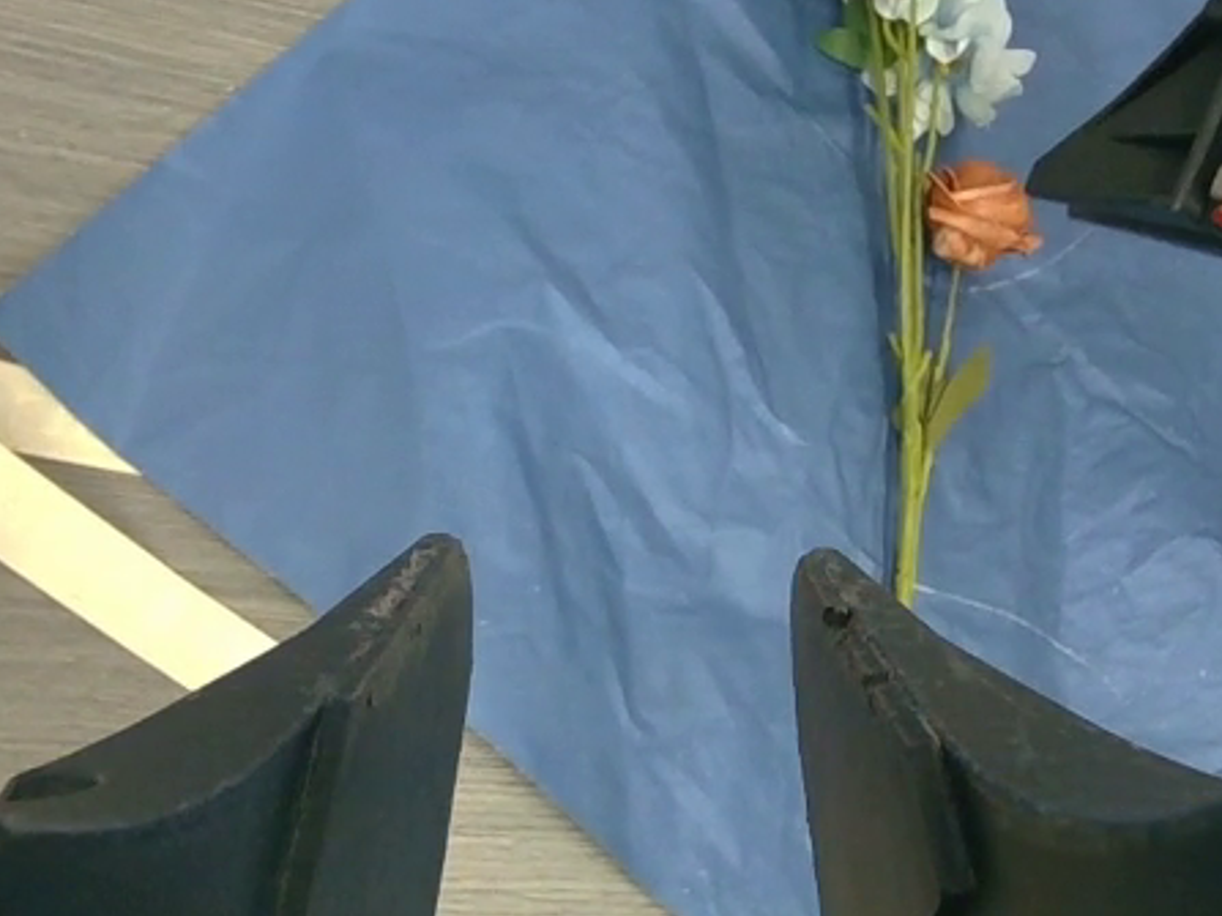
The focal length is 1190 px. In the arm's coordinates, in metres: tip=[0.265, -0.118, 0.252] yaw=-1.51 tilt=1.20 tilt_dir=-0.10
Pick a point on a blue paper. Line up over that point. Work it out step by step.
Blue paper: pixel (471, 302)
Spot straight below the gripper: (347, 701)
Offset right in the picture ≈ 0.031 m
Offset up in the picture ≈ 0.131 m
Picture right, in the arm's axes = (cos(yaw), sin(yaw)) = (cos(-1.51), sin(-1.51)) = (0.061, -0.998)
Picture up, in the arm's axes = (-sin(yaw), cos(yaw)) = (0.998, 0.061)
Move = offset right × picture right + offset up × picture up = 0.031 × (0.061, -0.998) + 0.131 × (0.998, 0.061) = (0.133, -0.023) m
Goal = tip + move = (0.265, -0.118) + (0.133, -0.023) = (0.398, -0.141) m
Length of the move = √(0.133² + (-0.023)²) = 0.135 m
Lined up before moving (within 0.02 m)? 0.135 ≥ 0.02, so no
